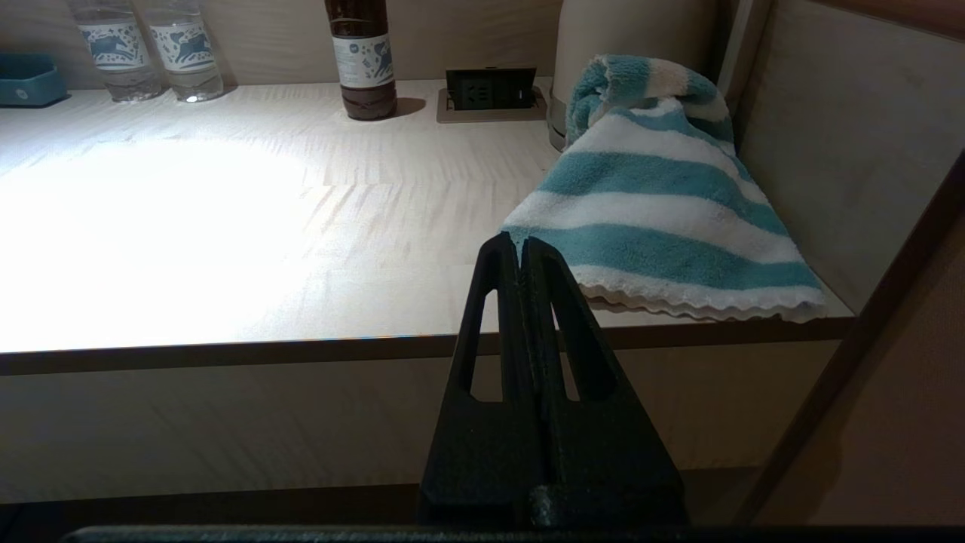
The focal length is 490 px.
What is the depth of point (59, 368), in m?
0.291
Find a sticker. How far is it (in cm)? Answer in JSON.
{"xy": [363, 53], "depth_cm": 53.9}
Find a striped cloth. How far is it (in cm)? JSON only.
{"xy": [648, 206], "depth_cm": 29.8}
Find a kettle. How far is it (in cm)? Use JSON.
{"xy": [661, 29], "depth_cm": 38.8}
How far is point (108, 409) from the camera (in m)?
0.315
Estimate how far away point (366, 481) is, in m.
0.384
